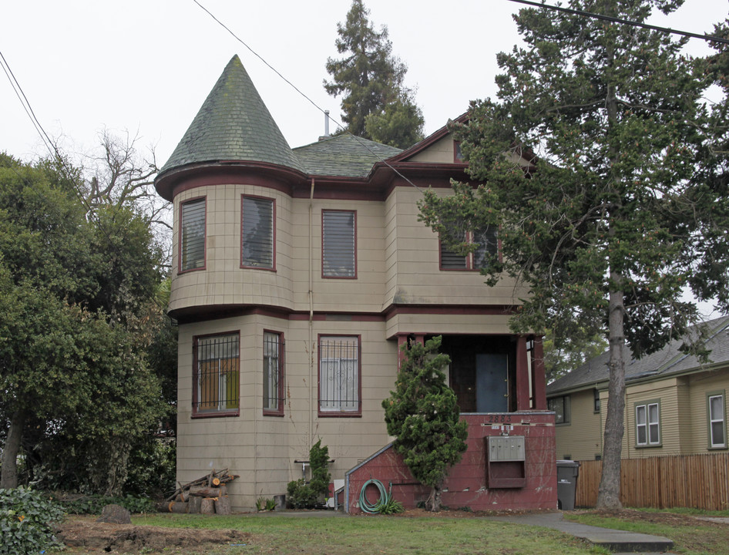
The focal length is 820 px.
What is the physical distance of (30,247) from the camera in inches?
634

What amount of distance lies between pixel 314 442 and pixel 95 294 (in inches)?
229

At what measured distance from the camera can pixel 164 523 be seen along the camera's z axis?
13.6 metres

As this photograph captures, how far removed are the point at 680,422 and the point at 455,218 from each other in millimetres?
12496

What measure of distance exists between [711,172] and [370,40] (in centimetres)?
2829

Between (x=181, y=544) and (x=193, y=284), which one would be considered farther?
(x=193, y=284)

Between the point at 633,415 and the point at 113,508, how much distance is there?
797 inches

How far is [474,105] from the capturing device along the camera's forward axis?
684 inches

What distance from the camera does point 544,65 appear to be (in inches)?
658

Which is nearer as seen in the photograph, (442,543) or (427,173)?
(442,543)

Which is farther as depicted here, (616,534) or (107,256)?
(107,256)

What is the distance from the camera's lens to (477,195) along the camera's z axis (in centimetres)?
1855

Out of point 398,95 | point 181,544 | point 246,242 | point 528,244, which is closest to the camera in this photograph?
point 181,544

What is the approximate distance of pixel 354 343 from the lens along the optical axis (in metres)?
19.2

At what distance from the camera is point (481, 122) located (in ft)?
56.3

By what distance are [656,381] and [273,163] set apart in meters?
14.7

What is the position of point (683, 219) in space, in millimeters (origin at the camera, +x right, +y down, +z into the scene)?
(6275, -1143, 16047)

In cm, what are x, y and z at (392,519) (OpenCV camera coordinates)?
(49, 421, 1420)

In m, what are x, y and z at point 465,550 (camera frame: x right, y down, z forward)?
(1.27, 3.44, 10.30)

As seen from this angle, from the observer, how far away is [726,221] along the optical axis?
51.2 ft

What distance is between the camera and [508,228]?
1605 cm

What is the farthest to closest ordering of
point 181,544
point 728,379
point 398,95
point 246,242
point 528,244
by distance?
point 398,95 > point 728,379 > point 246,242 > point 528,244 > point 181,544

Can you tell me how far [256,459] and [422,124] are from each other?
24473 mm
